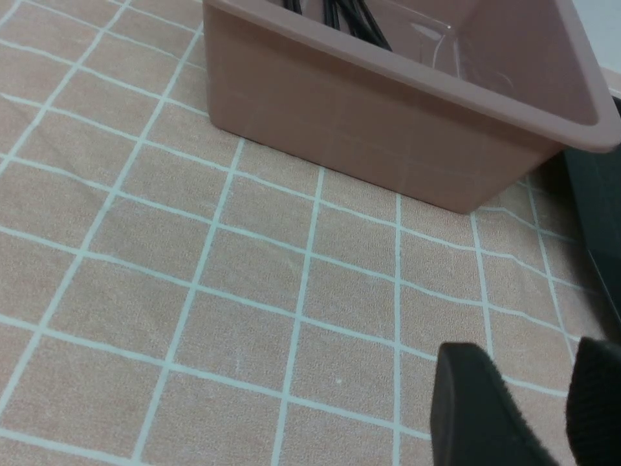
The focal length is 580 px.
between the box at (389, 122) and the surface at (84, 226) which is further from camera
The box at (389, 122)
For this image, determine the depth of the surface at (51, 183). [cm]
About 25.7 centimetres
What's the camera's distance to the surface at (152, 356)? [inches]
About 8.6 inches
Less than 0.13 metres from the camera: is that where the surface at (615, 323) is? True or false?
False
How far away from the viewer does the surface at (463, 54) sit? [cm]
About 47.7 centimetres
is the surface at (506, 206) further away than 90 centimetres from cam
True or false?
False
